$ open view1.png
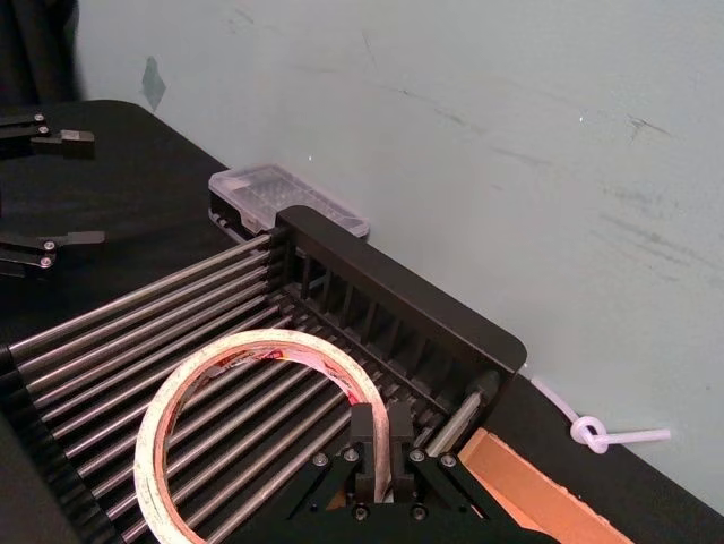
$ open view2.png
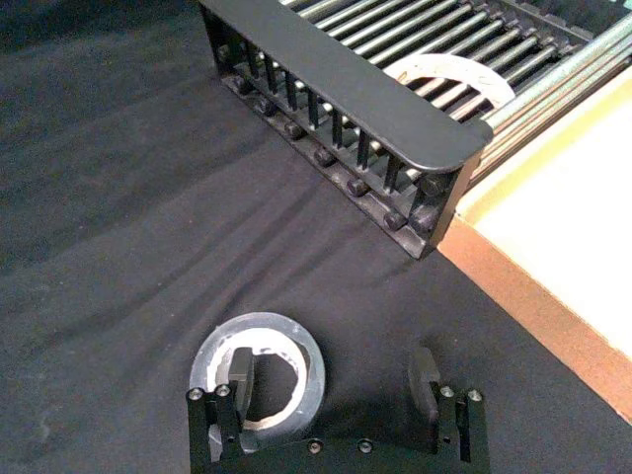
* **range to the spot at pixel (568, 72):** 0.187 metres
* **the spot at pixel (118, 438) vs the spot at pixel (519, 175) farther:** the spot at pixel (519, 175)
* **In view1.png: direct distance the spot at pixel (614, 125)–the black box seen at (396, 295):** 0.172 metres
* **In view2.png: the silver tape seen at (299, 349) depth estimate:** 0.175 metres
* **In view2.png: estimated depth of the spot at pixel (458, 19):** 0.327 metres
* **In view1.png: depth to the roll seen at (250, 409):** 0.298 metres
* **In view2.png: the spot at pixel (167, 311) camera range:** 0.213 metres
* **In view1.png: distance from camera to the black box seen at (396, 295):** 0.303 metres
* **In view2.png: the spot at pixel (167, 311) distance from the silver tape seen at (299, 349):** 0.084 metres
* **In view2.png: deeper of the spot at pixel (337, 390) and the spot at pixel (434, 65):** the spot at pixel (434, 65)
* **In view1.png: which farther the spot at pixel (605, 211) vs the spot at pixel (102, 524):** the spot at pixel (605, 211)
